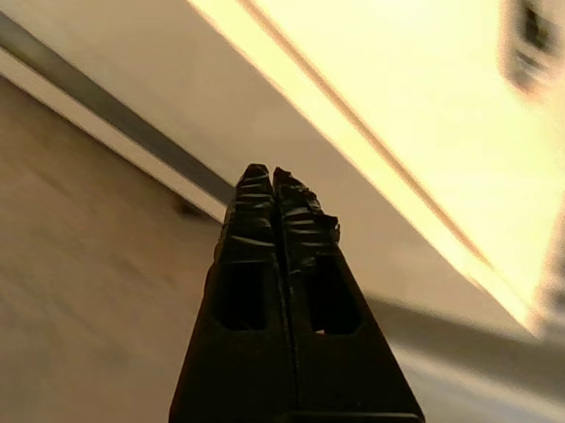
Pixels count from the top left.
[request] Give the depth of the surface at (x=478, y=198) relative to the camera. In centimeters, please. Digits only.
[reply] 31.0
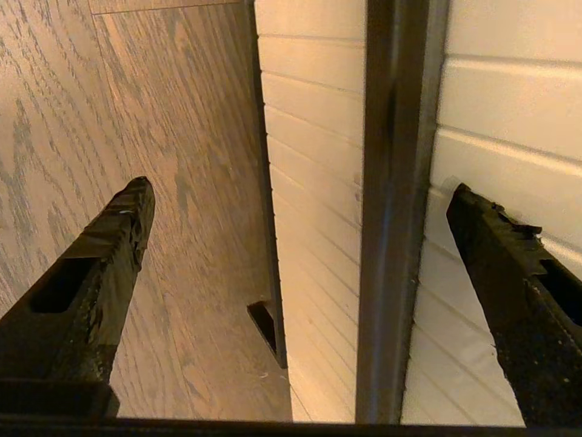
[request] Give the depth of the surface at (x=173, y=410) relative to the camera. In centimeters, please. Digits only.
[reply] 50.1
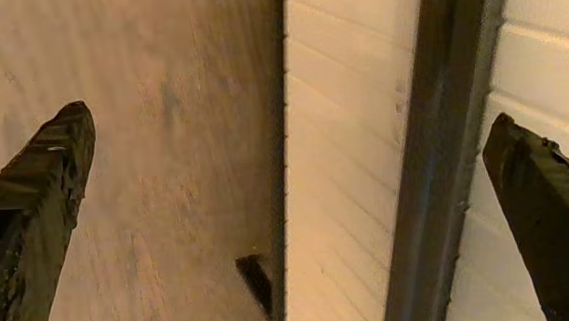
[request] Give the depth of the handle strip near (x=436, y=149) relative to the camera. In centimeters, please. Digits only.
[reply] 17.8
